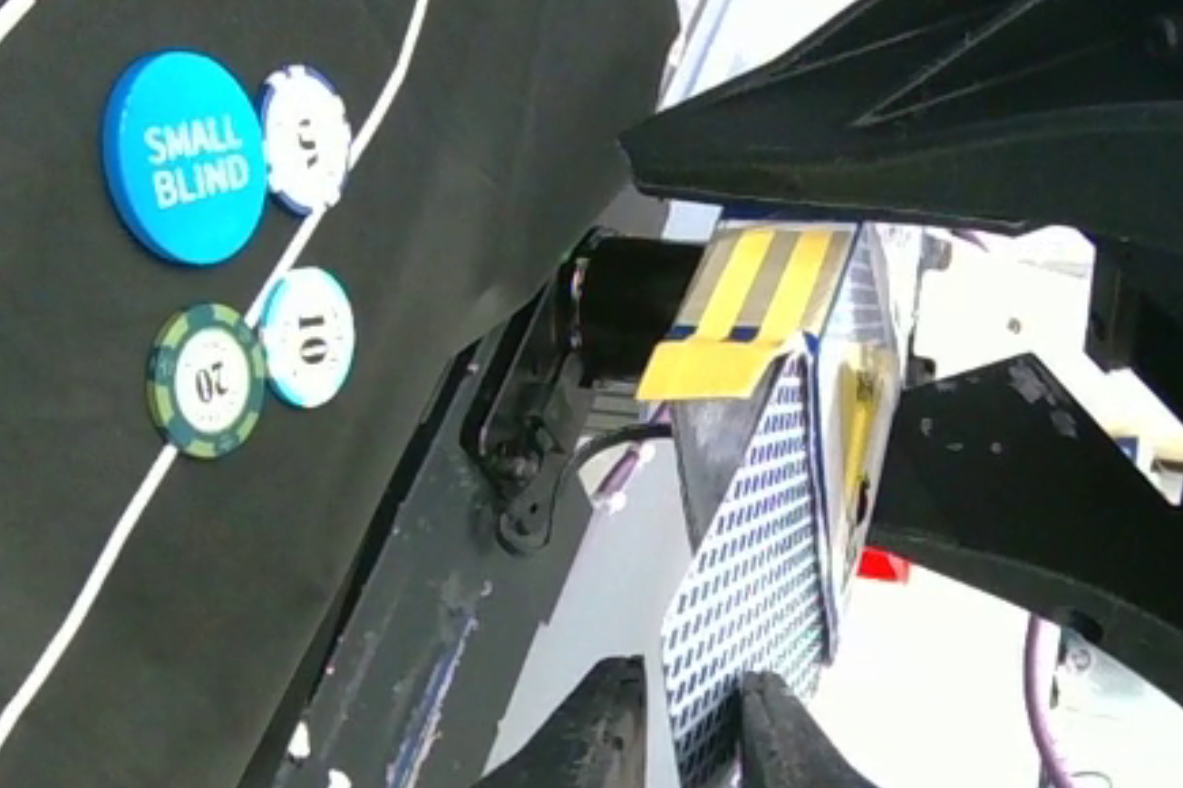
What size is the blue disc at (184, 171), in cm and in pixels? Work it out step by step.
True span ~ 5.0 cm
Edge pixels: (184, 52), (184, 264)
Apparent span = 264 - 52 = 212 px
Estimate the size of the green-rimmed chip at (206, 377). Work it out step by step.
True span ~ 3.9 cm
Edge pixels: (206, 305), (206, 457)
Apparent span = 457 - 305 = 152 px
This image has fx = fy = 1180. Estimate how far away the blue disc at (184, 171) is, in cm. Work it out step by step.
Depth = focal length * true span / apparent span = 1180 * 5.0 / 212 = 27.8 cm
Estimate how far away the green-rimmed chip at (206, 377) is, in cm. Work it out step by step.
Depth = focal length * true span / apparent span = 1180 * 3.9 / 152 = 30.3 cm
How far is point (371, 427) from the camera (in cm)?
37.8
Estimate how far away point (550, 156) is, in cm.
46.6
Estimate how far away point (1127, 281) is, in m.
0.22
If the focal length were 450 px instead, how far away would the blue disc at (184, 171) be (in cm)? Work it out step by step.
Depth = focal length * true span / apparent span = 450 * 5.0 / 212 = 10.6 cm
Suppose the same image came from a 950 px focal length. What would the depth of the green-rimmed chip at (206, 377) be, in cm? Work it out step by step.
Depth = focal length * true span / apparent span = 950 * 3.9 / 152 = 24.4 cm
